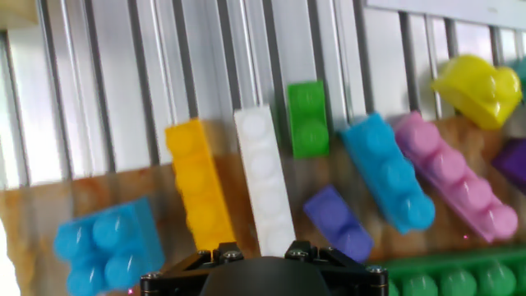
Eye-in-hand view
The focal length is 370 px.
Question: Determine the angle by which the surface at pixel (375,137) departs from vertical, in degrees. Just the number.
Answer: 79

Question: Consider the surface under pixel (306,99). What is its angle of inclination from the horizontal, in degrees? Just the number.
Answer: 5

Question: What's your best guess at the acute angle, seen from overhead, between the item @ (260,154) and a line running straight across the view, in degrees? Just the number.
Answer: 79

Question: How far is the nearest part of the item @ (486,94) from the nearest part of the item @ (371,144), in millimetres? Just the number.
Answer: 66

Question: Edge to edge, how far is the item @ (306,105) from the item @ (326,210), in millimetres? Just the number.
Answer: 28

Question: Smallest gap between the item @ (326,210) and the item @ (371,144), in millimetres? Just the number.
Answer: 19

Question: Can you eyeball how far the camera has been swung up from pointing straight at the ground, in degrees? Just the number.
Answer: 1

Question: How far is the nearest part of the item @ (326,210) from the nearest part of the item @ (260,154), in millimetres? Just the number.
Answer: 12

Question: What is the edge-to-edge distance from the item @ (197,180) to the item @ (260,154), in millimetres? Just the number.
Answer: 21

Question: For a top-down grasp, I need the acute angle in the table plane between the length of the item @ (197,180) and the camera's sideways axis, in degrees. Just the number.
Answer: 74

